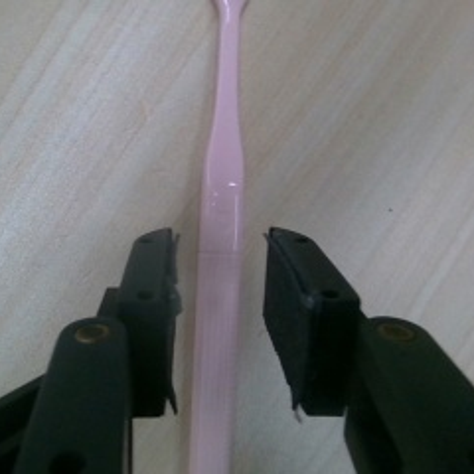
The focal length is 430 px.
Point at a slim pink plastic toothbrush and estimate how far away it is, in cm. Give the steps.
Location: (222, 202)
Opposite edges: (201, 236), (242, 238)
Size in the image = sqrt((242 - 201)^2 + (238 - 236)^2) = 41 px
Real size: about 1.3 cm
Depth = focal length * real size / size in the image = 430 * 1.3 / 41 = 13.6 cm
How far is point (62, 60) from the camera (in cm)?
12.3
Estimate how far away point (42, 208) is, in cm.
12.5
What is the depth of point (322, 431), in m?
0.140
